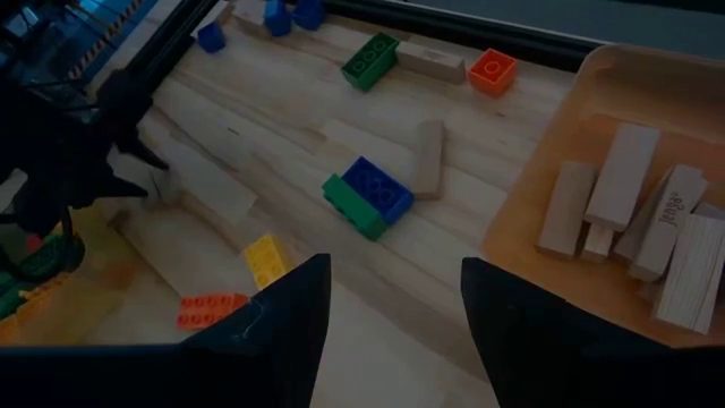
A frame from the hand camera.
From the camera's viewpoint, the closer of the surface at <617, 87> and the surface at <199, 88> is the surface at <617, 87>.
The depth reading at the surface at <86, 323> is 407 millimeters.
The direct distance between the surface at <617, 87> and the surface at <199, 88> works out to 502 millimeters.
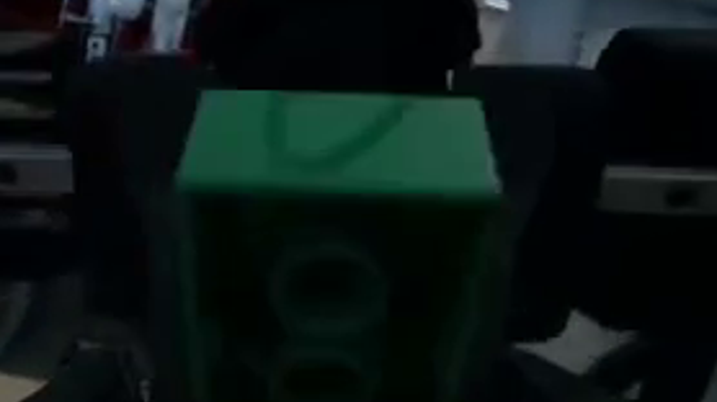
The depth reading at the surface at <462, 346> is 96 millimeters.
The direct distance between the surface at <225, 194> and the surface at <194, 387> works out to 30 millimeters.
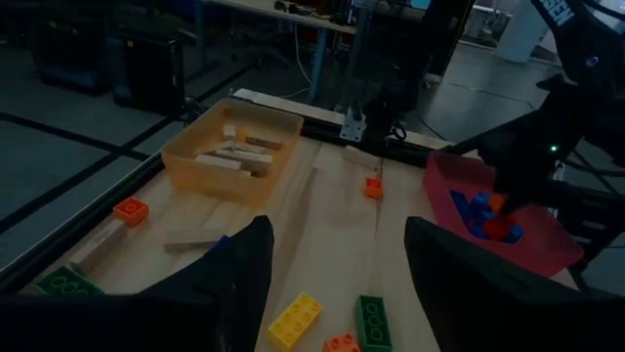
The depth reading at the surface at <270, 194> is 544 millimeters.
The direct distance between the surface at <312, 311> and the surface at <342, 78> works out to 3297 millimeters.
